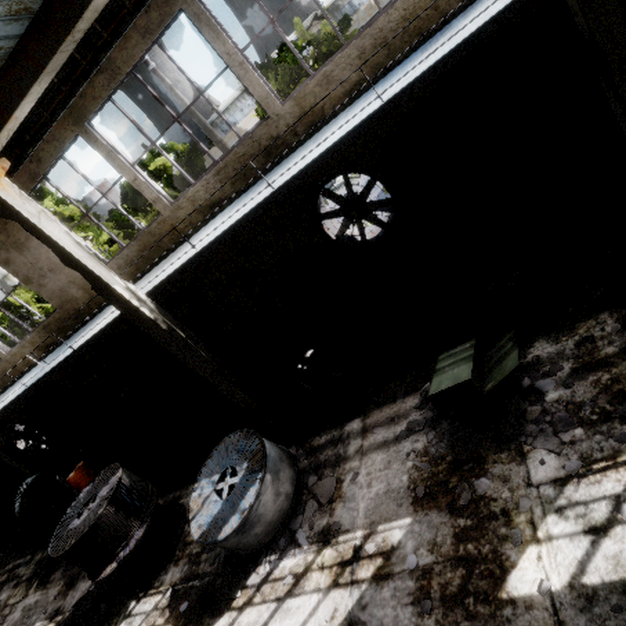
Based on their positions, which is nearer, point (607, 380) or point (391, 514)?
point (607, 380)

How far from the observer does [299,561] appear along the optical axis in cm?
728

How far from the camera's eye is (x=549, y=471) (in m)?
5.38

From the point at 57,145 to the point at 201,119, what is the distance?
4950 mm

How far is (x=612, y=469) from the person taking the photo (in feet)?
16.0

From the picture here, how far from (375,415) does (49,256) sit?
11.0 metres

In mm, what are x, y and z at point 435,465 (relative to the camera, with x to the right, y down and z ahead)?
(1902, 2322, 6666)

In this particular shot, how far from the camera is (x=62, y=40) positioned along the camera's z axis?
699 cm

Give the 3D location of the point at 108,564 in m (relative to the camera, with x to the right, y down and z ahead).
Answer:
(-4.25, 5.28, 9.70)

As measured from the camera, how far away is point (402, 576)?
5826mm

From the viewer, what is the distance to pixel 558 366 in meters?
6.30

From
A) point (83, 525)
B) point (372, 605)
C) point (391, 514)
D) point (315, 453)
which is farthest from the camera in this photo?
point (83, 525)

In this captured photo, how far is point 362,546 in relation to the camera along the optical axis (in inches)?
260

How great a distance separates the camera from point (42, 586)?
44.3 feet

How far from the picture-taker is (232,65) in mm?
9599

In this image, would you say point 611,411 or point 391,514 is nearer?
point 611,411

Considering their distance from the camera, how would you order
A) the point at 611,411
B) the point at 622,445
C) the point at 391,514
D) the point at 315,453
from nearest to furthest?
the point at 622,445
the point at 611,411
the point at 391,514
the point at 315,453

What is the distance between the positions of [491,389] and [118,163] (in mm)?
10348

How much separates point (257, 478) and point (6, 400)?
1184cm

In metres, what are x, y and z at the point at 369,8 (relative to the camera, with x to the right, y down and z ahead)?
(3.79, -19.87, 28.46)

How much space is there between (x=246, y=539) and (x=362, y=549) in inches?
89.9

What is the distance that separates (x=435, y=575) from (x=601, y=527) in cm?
208

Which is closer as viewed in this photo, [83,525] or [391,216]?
[83,525]
